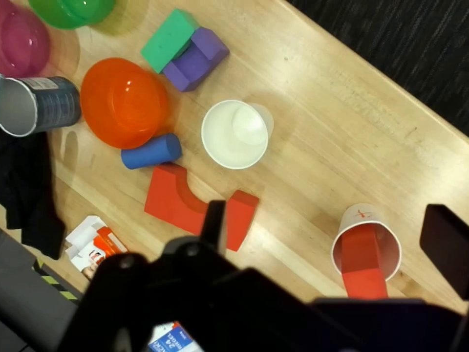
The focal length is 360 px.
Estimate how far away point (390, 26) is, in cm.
132.6
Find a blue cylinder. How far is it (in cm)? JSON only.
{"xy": [160, 150], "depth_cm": 48.6}
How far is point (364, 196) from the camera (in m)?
0.478
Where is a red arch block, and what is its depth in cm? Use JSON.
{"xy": [172, 204], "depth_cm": 50.8}
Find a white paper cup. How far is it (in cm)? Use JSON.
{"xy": [360, 214], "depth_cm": 43.0}
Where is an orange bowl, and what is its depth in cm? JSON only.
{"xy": [124, 104], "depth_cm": 52.0}
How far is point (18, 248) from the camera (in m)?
2.041
